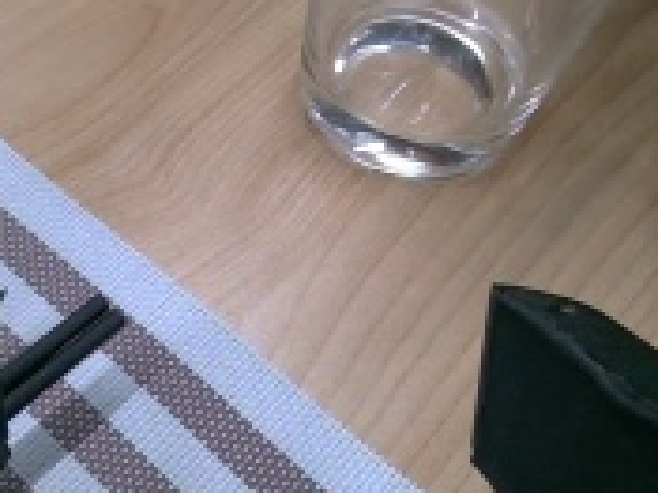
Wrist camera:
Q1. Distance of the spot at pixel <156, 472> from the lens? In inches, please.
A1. 7 inches

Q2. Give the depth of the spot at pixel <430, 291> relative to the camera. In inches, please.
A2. 8 inches

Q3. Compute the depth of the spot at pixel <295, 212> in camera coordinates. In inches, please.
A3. 9 inches

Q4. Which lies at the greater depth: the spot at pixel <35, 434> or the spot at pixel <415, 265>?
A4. The spot at pixel <415, 265>

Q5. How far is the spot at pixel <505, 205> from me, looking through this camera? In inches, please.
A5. 9 inches

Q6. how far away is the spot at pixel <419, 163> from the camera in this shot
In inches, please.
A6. 9 inches

